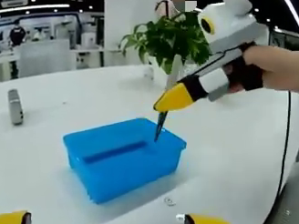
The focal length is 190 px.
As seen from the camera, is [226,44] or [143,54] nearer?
[226,44]

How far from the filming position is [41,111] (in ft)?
1.627

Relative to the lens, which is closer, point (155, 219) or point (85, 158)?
point (155, 219)

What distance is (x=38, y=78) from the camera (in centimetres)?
88.0

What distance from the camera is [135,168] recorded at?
244mm

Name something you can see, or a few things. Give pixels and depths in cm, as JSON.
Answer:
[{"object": "potted plant", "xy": [168, 40], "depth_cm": 66.7}, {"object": "container", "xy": [122, 153], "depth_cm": 34.6}]

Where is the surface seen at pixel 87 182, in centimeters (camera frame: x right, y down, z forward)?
(-7.8, 9.2, 22.7)

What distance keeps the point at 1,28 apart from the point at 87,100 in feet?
15.859

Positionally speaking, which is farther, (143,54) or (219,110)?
(143,54)

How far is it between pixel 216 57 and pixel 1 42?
5171 mm

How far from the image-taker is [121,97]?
0.653 meters

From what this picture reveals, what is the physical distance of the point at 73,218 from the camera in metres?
0.202

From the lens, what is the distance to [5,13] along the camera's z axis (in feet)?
10.935

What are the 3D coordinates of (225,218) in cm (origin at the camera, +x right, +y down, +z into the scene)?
(11.5, 14.4, 22.7)

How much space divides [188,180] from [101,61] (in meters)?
3.752

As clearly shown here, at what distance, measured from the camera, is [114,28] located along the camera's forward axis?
311.8cm

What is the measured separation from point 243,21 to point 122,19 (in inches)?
121.18

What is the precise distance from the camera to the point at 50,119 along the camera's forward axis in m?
0.451
